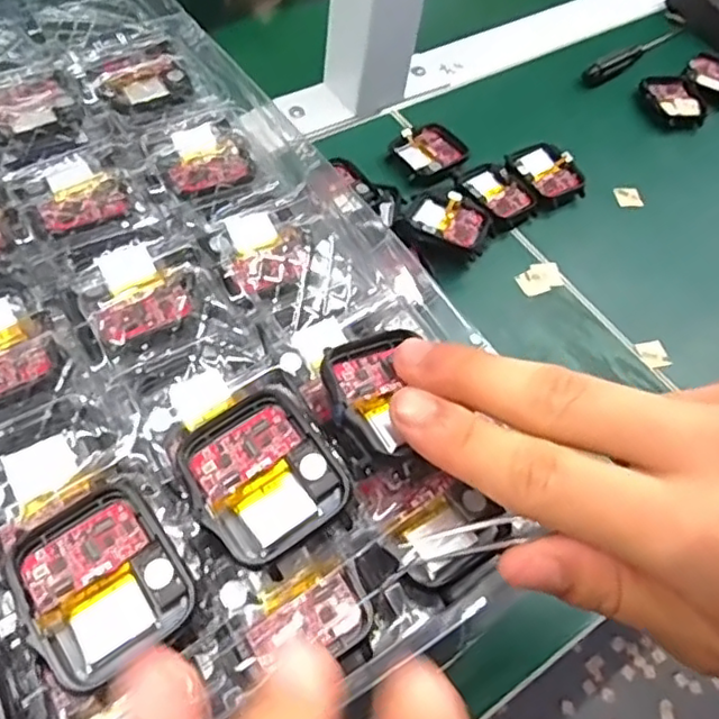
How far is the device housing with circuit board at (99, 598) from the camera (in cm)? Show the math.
Endpoints: (46, 502), (149, 648)
Real span ≈ 4.5 cm
Span in the image = √((149 − 46)² + (648 − 502)²) = 179 px
Focal length ≈ 700 px
Distance = focal length × real span / span in the image = 700 × 4.5 / 179 = 17.6 cm
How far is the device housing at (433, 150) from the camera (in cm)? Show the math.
Endpoints: (404, 128), (449, 176)
Real span ≈ 4.0 cm
Span in the image = √((449 − 404)² + (176 − 128)²) = 66 px
Distance = focal length × real span / span in the image = 700 × 4.0 / 66 = 42.4 cm
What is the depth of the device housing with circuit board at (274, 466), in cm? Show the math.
Endpoints: (216, 414), (305, 540)
Real span ≈ 4.3 cm
Span in the image = √((305 − 216)² + (540 − 414)²) = 154 px
Distance = focal length × real span / span in the image = 700 × 4.3 / 154 = 19.5 cm
